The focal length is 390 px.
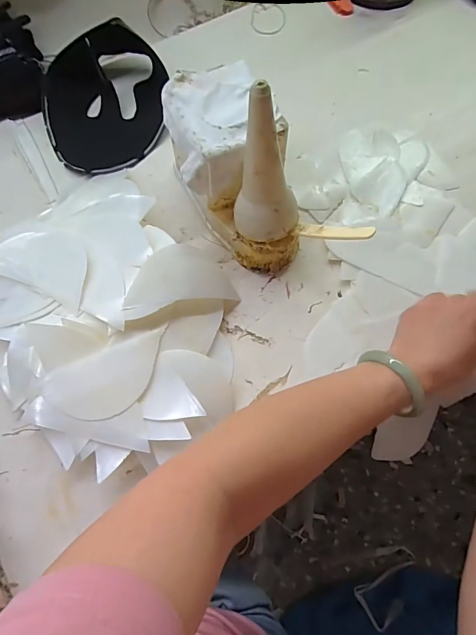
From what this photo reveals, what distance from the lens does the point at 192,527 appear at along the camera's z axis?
0.215 meters

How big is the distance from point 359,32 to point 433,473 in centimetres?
101.4

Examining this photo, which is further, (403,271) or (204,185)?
(403,271)

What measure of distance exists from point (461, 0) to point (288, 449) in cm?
80.3

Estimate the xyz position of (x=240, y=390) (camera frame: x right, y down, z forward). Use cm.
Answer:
(0.3, 7.8, 41.5)

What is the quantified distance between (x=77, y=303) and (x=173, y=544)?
28.1cm

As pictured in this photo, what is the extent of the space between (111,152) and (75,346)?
0.969ft

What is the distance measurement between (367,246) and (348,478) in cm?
78.0

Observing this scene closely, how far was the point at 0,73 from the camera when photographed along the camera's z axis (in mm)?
544

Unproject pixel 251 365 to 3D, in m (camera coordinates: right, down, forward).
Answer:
(0.015, 0.053, 0.429)

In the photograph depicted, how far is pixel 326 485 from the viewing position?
1.037m

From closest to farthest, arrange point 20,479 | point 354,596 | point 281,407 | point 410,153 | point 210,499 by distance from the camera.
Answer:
point 210,499 < point 281,407 < point 20,479 < point 410,153 < point 354,596

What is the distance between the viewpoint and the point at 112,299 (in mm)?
404

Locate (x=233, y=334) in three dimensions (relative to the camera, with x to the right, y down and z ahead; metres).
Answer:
(-0.005, 0.019, 0.441)

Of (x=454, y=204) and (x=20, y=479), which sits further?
(x=454, y=204)

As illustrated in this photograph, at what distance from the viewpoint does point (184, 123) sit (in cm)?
40.4

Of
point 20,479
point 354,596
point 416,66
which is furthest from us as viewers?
point 354,596

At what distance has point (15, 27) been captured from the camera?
549mm

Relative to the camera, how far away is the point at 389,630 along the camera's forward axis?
90.3 centimetres

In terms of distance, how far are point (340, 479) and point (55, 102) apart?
1.035m

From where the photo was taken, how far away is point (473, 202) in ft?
1.648

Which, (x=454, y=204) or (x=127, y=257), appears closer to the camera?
(x=127, y=257)

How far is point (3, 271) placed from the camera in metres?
0.442
